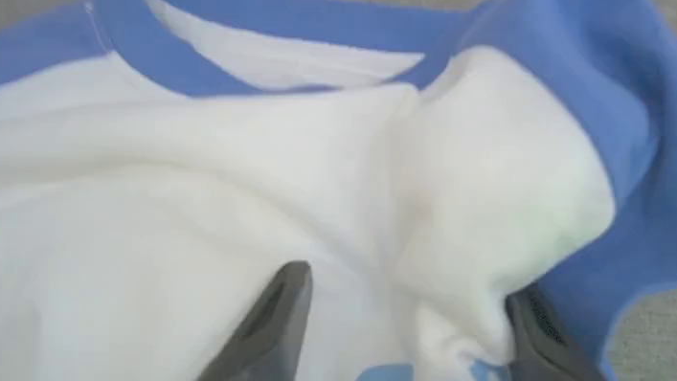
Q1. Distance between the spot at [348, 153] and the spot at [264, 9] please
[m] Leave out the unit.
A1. 0.072

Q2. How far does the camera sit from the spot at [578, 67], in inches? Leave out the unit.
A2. 3.5

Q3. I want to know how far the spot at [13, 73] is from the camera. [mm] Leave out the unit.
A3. 169

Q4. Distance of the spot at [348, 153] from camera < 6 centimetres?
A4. no

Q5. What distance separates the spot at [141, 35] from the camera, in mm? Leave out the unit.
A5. 162

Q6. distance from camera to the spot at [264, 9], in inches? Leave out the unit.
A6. 6.3

